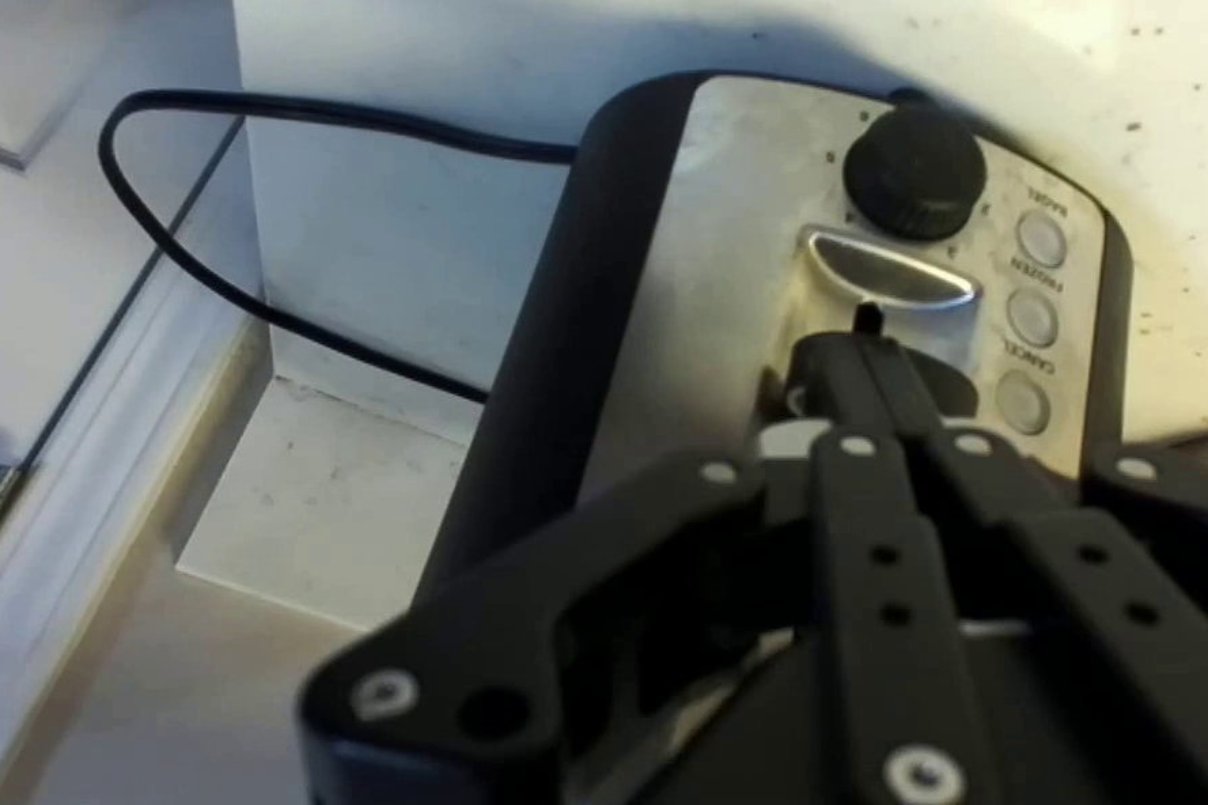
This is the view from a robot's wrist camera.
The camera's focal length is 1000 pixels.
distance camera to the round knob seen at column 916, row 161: 20.0 cm
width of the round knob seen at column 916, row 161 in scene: 2.8 cm
